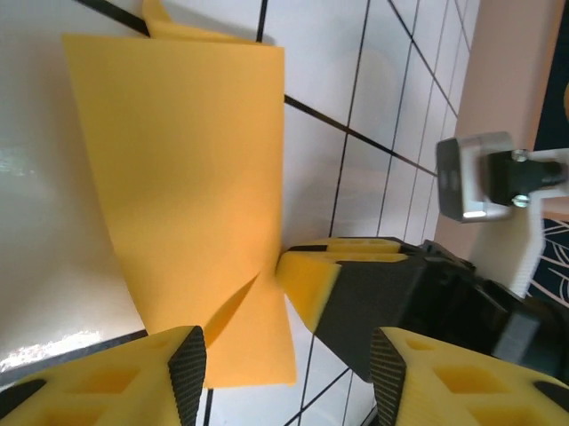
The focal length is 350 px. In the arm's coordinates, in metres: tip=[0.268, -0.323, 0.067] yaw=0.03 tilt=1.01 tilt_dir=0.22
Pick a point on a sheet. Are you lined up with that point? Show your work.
Sheet: at (178, 160)
Where the gripper would land, going straight down: (155, 288)
Offset right in the picture ≈ 0.013 m
Offset up in the picture ≈ 0.044 m
Picture right, in the arm's axes = (cos(yaw), sin(yaw)) = (cos(0.03), sin(0.03)) = (1.000, 0.030)
Picture up, in the arm's axes = (-sin(yaw), cos(yaw)) = (-0.030, 1.000)
Move = offset right × picture right + offset up × picture up = 0.013 × (1.000, 0.030) + 0.044 × (-0.030, 1.000) = (0.012, 0.044) m
Target = tip + move = (0.268, -0.323) + (0.012, 0.044) = (0.280, -0.279) m
Distance to move = √(0.012² + 0.044²) = 0.046 m
Lined up (within 0.02 m)? 0.046 ≥ 0.02, so no
